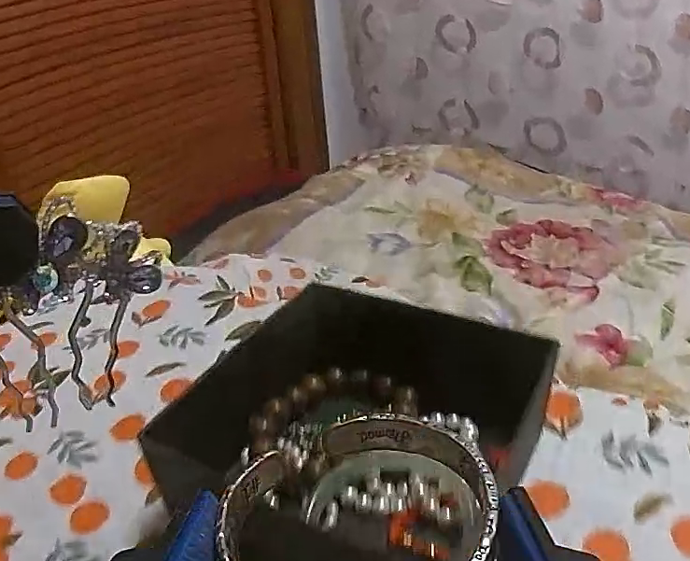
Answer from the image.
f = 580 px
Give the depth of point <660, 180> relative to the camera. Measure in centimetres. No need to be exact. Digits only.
176

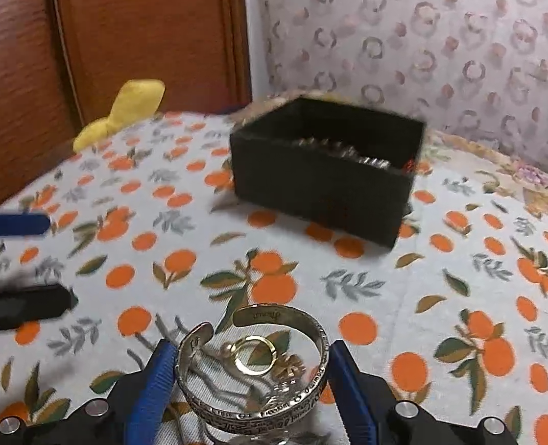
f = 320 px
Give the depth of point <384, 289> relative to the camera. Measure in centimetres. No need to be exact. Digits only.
18

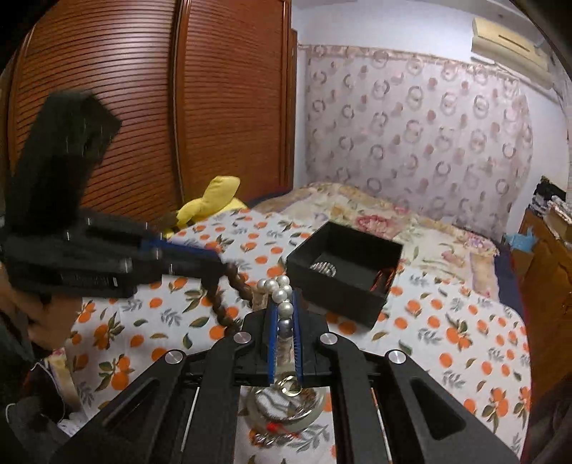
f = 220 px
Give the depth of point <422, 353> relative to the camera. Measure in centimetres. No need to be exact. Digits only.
20

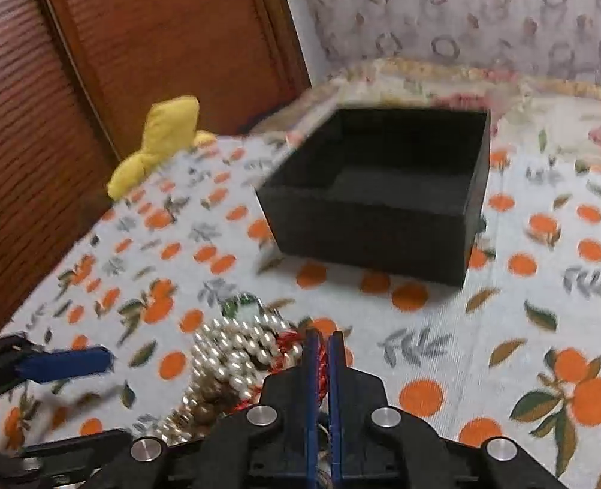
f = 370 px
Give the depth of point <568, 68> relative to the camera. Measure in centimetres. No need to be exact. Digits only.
138

